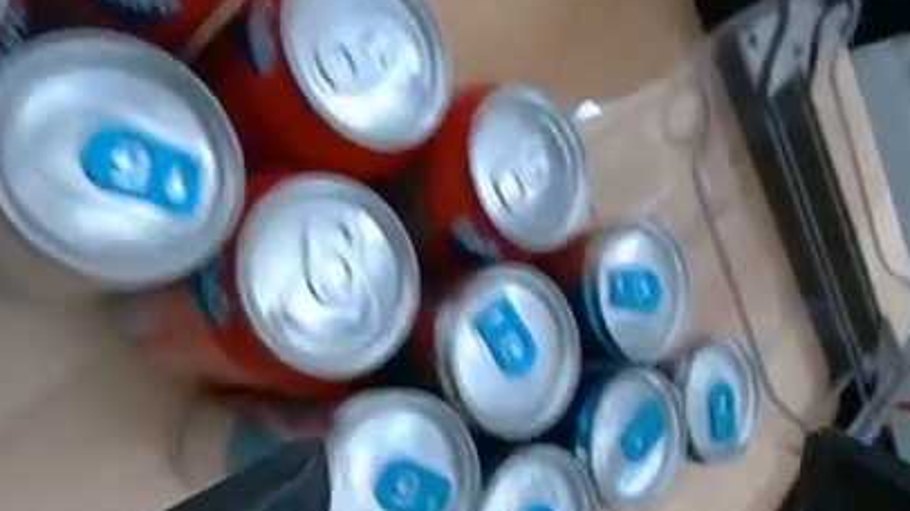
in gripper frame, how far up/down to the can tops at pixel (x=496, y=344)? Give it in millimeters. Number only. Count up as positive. -22
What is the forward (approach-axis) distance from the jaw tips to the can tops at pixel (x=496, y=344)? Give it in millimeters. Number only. 122
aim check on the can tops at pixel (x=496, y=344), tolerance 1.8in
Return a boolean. True
